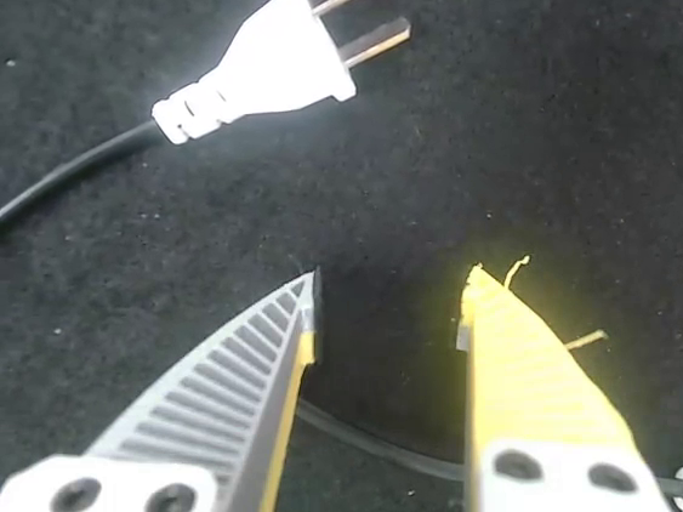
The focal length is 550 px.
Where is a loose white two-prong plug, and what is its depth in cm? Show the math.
Location: (273, 57)
Edges: (243, 21), (322, 99)
Size in the image = sqrt((322 - 243)^2 + (99 - 21)^2) = 111 px
Physical size ≈ 2.1 cm
Distance = focal length * physical size / size in the image = 550 * 2.1 / 111 = 10.4 cm
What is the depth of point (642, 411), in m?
0.15
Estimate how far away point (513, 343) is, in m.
0.10
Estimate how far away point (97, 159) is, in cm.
11.5
